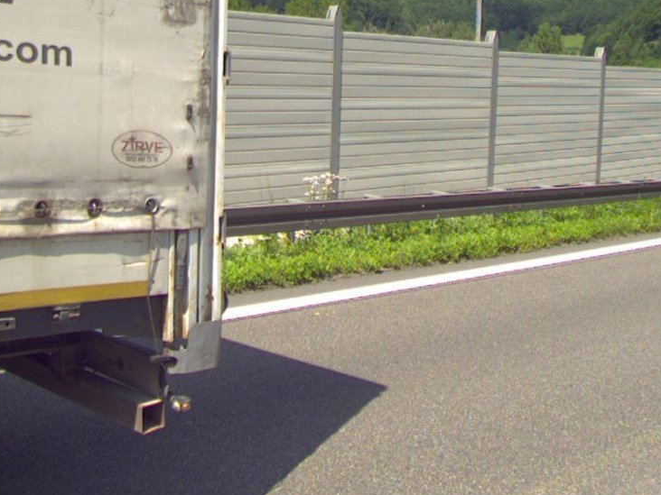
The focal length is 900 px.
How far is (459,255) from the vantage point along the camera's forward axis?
35.7 ft

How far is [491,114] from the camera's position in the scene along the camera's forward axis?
15.6m

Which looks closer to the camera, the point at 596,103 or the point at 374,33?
the point at 374,33

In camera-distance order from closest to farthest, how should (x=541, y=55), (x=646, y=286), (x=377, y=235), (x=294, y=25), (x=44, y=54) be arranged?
(x=44, y=54) < (x=646, y=286) < (x=377, y=235) < (x=294, y=25) < (x=541, y=55)

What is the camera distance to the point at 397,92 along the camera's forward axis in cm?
1377

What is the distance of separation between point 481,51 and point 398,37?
2.18m

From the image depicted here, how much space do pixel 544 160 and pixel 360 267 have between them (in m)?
8.50

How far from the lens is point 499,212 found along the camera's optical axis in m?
12.9

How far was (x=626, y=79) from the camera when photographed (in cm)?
1917

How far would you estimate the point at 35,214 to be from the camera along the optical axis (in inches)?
110

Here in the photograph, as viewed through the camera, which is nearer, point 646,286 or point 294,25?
point 646,286

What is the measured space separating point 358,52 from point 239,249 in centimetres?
478

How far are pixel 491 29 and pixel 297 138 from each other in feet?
16.5

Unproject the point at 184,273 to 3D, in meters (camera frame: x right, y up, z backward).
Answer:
(-1.32, -0.22, -8.05)

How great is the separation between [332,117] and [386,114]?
1.21 meters

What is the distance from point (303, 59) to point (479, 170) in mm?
4618

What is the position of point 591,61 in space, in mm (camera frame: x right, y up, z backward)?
(5096, 3545, -18009)

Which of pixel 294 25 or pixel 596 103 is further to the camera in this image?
pixel 596 103

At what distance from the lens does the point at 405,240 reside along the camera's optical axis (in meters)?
10.8

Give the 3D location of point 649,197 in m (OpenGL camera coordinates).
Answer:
(5.55, 0.89, -16.43)

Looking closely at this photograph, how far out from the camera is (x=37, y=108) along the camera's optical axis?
2.78m

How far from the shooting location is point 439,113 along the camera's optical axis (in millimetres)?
14551

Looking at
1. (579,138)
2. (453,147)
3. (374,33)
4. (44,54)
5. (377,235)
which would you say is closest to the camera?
(44,54)
